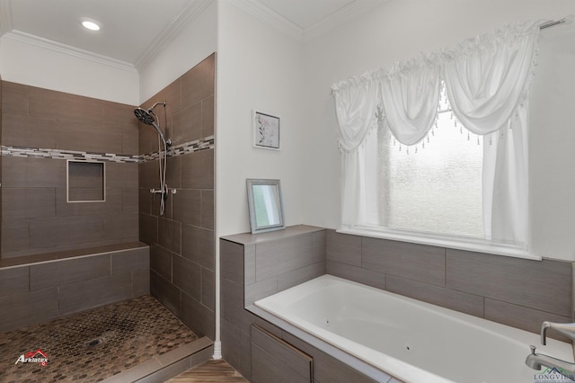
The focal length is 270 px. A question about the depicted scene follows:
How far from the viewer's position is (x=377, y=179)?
7.30 feet

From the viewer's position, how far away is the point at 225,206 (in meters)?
2.12

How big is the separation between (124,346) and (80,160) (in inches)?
82.7

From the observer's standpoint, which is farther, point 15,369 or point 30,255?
point 30,255

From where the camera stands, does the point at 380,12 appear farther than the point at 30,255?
No

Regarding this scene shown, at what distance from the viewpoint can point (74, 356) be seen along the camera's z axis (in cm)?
195

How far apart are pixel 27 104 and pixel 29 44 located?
0.60m

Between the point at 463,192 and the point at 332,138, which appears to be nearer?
the point at 463,192

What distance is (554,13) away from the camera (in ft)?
4.76

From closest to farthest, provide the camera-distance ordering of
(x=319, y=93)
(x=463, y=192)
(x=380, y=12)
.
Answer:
(x=463, y=192) → (x=380, y=12) → (x=319, y=93)

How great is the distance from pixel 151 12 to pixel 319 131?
179cm

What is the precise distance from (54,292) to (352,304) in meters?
2.75

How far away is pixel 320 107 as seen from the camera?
102 inches

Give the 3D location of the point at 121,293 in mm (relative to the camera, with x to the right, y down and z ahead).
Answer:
(-1794, 1104, 2918)

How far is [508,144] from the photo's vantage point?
1.57 metres

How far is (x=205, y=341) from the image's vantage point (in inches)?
83.1

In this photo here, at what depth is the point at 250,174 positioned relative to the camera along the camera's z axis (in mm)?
2295

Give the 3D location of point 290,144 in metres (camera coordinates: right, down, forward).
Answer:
(0.03, -0.46, 2.63)

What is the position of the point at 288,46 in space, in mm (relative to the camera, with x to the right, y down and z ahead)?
(13, -1405, 2611)

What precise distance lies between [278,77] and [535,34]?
1799 mm

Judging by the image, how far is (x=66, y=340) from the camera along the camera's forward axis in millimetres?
2170

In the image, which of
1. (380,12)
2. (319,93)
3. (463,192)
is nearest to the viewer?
(463,192)

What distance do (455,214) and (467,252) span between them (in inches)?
10.2
